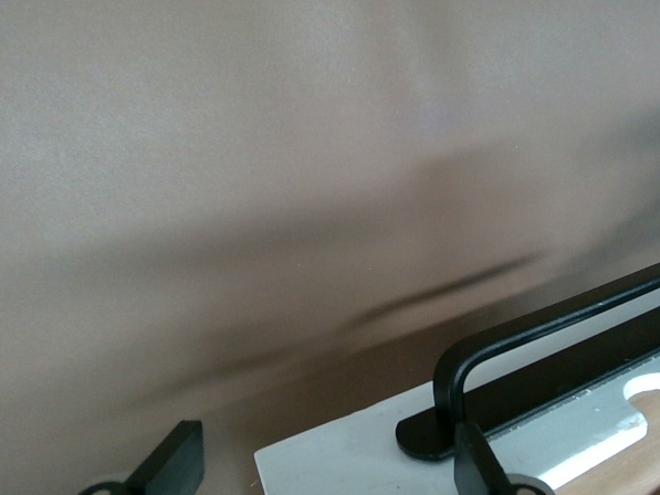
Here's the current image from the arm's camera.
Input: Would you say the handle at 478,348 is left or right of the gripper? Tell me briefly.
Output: The handle at 478,348 is positioned to the gripper's right.
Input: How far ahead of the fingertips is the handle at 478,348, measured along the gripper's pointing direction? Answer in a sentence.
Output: Along the tool axis, the handle at 478,348 sits beyond the tool tip by 2.5 centimeters.
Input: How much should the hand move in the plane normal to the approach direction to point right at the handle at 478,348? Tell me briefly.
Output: You'd move 6.3 centimeters to the right and 2.6 centimeters up.
